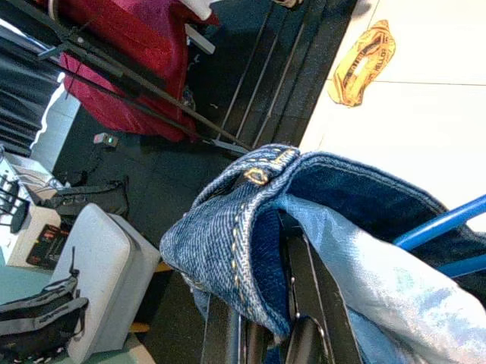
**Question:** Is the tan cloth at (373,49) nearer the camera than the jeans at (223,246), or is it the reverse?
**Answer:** jeans

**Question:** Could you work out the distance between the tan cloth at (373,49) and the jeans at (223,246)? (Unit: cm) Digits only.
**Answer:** 127.3

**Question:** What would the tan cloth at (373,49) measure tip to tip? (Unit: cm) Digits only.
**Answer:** 33.2

